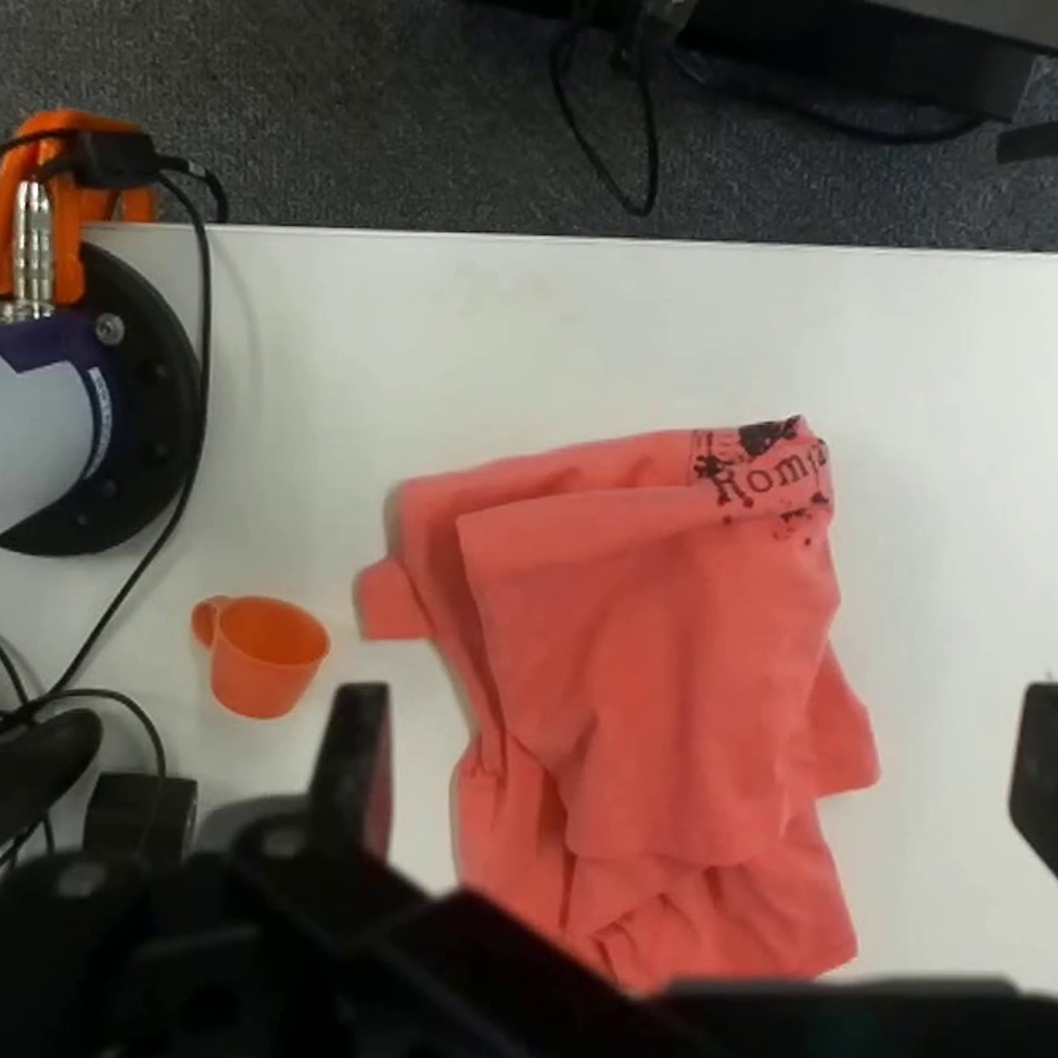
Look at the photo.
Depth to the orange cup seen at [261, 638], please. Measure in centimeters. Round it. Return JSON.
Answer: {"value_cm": 59}
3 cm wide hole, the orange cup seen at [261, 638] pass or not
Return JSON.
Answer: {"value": false}
